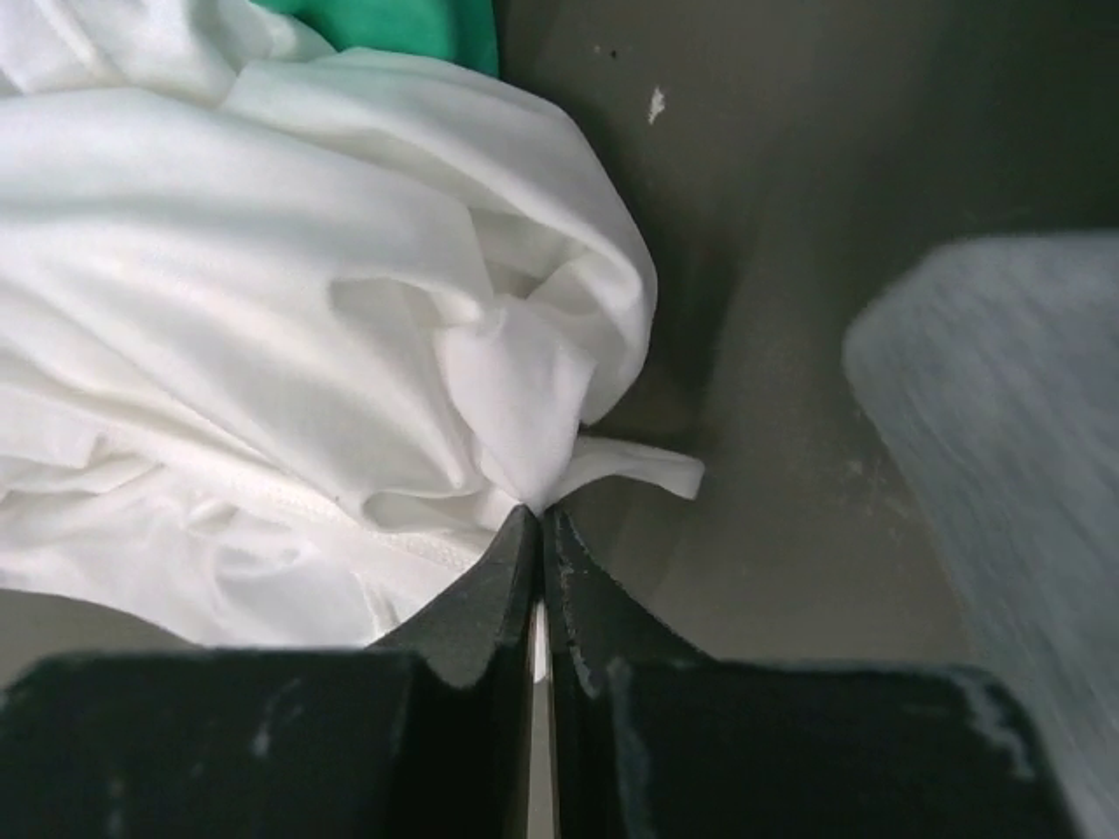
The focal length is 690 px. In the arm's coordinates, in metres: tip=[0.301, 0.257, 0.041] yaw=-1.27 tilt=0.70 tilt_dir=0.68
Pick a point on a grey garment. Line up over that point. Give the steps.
Grey garment: at (985, 362)
Spot straight below the gripper: (575, 481)
Gap right in the picture ≈ 0.065 m
Gap up in the picture ≈ 0.045 m
Picture right, in the arm's axes = (cos(yaw), sin(yaw)) = (cos(-1.27), sin(-1.27)) = (0.296, -0.955)
Picture up, in the arm's axes = (-sin(yaw), cos(yaw)) = (0.955, 0.296)
Move = gap right × picture right + gap up × picture up = 0.065 × (0.296, -0.955) + 0.045 × (0.955, 0.296) = (0.062, -0.049) m
New position = tip + move = (0.301, 0.257) + (0.062, -0.049) = (0.363, 0.208) m
Length of the move = √(0.062² + (-0.049)²) = 0.079 m
Lined up already (within 0.02 m)? 0.079 ≥ 0.02, so no
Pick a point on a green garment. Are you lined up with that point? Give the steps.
Green garment: at (451, 30)
Spot straight below the gripper: (575, 481)
Gap right in the picture ≈ -0.019 m
Gap up in the picture ≈ 0.098 m
Picture right, in the arm's axes = (cos(yaw), sin(yaw)) = (cos(-1.27), sin(-1.27)) = (0.296, -0.955)
Picture up, in the arm's axes = (-sin(yaw), cos(yaw)) = (0.955, 0.296)
Move = gap right × picture right + gap up × picture up = -0.019 × (0.296, -0.955) + 0.098 × (0.955, 0.296) = (0.088, 0.047) m
New position = tip + move = (0.301, 0.257) + (0.088, 0.047) = (0.389, 0.304) m
Length of the move = √(0.088² + 0.047²) = 0.100 m
Lined up (within 0.02 m)? 0.100 ≥ 0.02, so no
